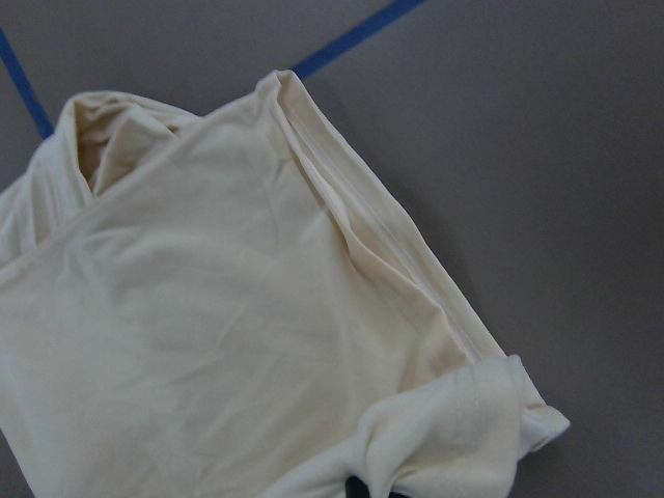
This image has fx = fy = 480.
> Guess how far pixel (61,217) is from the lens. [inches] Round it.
12 inches from the camera.
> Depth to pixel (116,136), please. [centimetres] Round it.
Roughly 29 centimetres from the viewpoint.
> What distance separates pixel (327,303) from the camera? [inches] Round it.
Close to 11 inches.
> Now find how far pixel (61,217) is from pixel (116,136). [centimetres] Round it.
Roughly 6 centimetres.
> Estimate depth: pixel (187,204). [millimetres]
Estimated at 292 millimetres.
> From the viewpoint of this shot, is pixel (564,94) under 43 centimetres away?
yes
